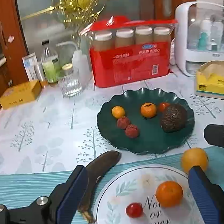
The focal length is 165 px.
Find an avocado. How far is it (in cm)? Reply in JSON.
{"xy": [174, 118], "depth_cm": 35.4}
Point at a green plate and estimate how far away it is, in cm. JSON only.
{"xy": [110, 129], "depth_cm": 39.0}
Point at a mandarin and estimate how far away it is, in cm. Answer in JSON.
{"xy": [169, 194], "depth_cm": 24.3}
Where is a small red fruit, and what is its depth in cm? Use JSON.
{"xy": [133, 210], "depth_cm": 23.7}
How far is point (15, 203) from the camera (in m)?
0.25
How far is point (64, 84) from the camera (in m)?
0.51
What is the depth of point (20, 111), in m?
0.50
